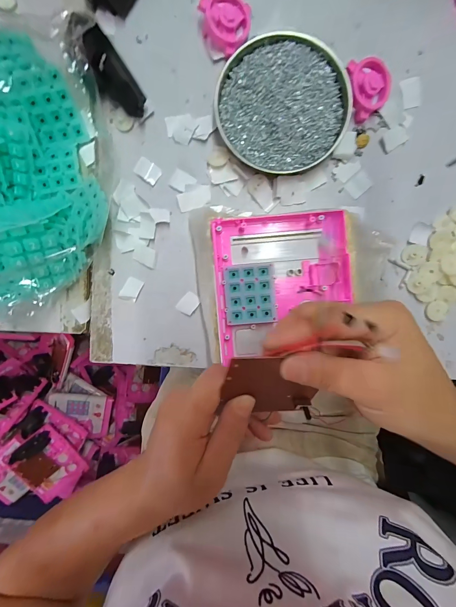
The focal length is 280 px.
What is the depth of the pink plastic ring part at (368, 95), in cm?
29.4
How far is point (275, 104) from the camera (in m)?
0.28
